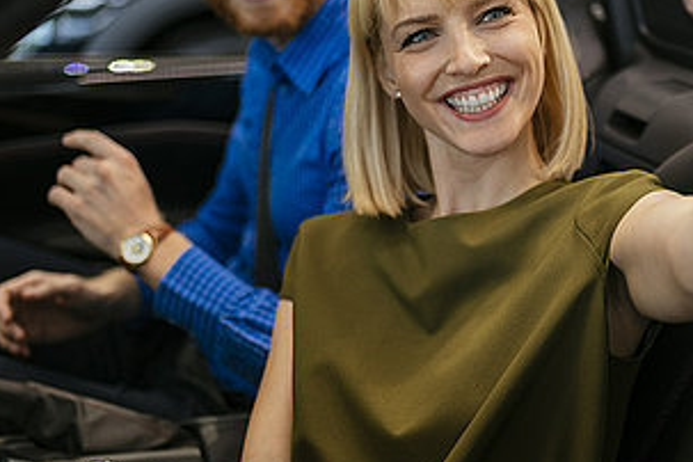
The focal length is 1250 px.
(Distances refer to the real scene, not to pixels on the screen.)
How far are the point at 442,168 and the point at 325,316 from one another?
188 mm

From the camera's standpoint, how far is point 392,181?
1.27 metres

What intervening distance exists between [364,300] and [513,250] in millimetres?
167

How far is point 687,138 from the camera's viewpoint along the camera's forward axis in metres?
1.81

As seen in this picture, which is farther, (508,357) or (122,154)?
(122,154)

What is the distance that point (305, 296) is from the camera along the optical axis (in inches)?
50.2

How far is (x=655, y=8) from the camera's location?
2415mm

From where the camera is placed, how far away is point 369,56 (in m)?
1.26

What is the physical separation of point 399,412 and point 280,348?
189mm

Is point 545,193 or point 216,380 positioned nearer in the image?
point 545,193

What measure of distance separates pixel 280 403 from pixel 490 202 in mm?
293

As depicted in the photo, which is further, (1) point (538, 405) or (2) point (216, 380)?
(2) point (216, 380)

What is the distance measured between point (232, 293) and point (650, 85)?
93 centimetres

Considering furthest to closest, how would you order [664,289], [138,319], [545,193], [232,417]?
[138,319] > [232,417] > [545,193] > [664,289]

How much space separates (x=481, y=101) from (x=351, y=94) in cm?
17

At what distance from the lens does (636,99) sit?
7.05ft

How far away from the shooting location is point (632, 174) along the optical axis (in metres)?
1.12

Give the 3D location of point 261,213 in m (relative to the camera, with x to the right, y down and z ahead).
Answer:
(-0.12, -0.02, 1.79)

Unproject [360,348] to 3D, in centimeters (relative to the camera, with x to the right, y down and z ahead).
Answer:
(1, 11, 122)

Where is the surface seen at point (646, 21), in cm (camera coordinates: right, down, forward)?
(60, -42, 243)

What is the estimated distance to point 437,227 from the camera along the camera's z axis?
121 cm

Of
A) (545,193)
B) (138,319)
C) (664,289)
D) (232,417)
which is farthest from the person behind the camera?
(138,319)

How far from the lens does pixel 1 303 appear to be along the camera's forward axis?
74.1 inches
